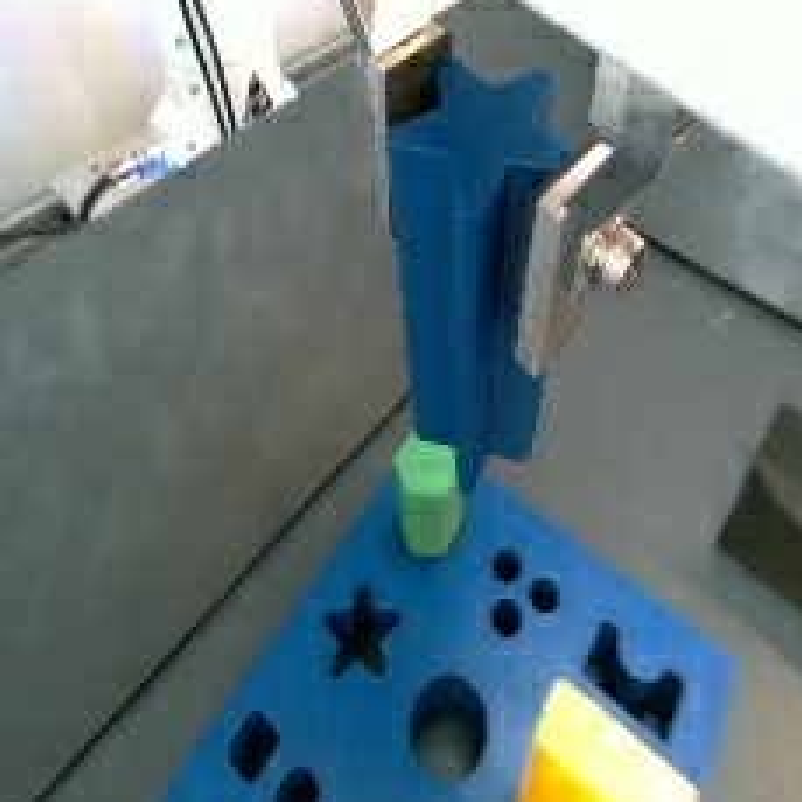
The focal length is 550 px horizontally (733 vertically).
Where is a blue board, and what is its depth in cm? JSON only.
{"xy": [383, 642], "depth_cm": 32.2}
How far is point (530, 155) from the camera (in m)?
0.126
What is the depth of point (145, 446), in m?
0.362
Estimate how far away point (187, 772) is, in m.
0.287
